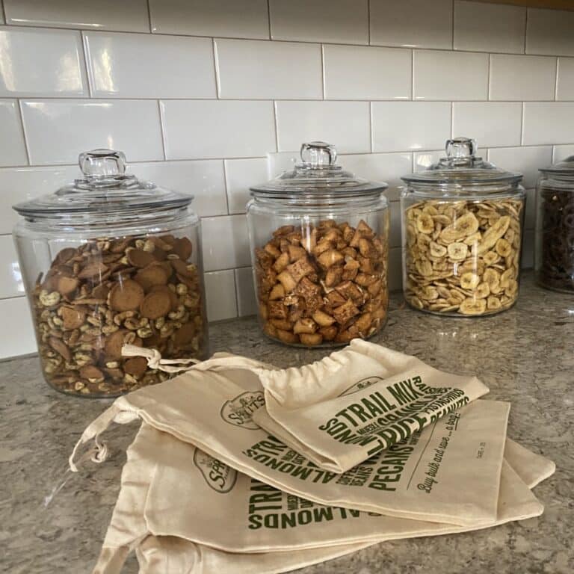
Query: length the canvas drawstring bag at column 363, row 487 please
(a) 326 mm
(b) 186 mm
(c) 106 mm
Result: (a)
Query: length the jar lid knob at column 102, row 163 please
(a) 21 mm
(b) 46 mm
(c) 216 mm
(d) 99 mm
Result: (b)
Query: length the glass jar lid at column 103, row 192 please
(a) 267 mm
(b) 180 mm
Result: (b)
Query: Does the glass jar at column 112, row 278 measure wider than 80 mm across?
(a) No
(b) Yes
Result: (b)
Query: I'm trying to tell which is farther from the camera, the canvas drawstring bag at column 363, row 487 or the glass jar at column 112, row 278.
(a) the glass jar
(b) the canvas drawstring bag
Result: (a)
